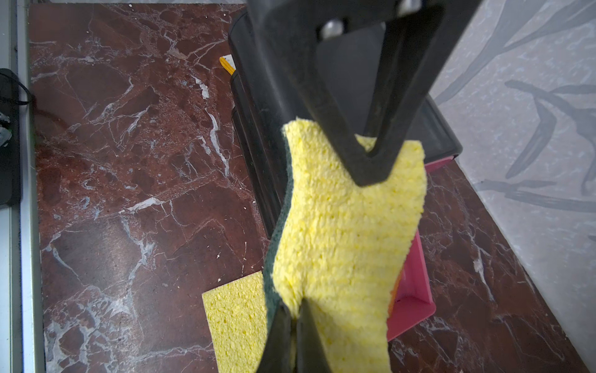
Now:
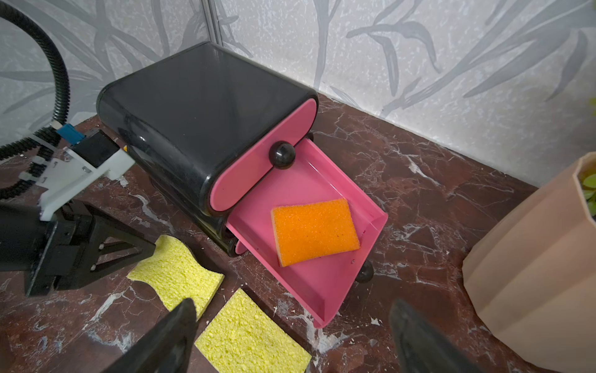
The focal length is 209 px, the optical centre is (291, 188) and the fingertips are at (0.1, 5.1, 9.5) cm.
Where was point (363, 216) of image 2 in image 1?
[406, 284]
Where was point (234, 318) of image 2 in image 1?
[244, 296]
